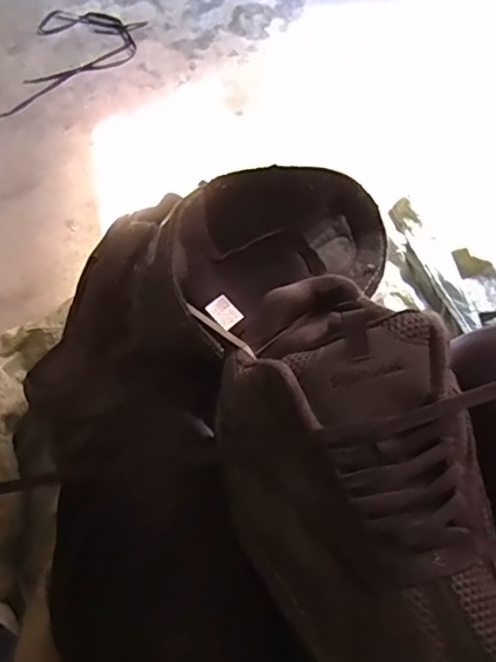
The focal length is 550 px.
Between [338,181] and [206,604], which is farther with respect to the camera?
[338,181]

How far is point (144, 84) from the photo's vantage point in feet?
3.66

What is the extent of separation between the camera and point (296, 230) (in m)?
0.49

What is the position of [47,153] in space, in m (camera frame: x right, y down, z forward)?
(-0.371, -0.325, 1.016)

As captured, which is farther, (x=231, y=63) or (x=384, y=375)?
(x=231, y=63)

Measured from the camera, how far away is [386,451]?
0.27 m

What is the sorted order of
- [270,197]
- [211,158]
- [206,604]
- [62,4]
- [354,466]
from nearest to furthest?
[354,466]
[206,604]
[270,197]
[211,158]
[62,4]

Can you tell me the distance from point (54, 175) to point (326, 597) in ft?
3.04

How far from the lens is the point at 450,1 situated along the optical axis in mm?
1338

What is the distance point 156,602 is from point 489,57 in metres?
1.33

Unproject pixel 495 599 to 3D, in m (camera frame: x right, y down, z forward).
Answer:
(0.115, 0.125, 0.256)

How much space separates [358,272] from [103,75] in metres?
0.87

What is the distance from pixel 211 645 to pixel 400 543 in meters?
0.18

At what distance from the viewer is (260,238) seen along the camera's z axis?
0.49 m

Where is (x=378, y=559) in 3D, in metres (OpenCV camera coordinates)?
(0.062, 0.108, 0.257)

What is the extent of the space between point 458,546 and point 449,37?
4.399 ft

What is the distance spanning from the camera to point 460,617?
244 mm

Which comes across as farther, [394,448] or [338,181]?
[338,181]

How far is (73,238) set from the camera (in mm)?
941

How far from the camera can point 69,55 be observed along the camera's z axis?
45.07 inches

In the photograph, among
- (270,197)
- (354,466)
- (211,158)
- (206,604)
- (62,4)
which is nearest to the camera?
(354,466)

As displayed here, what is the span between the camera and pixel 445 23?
132.4 cm

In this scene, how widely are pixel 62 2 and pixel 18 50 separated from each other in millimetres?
165
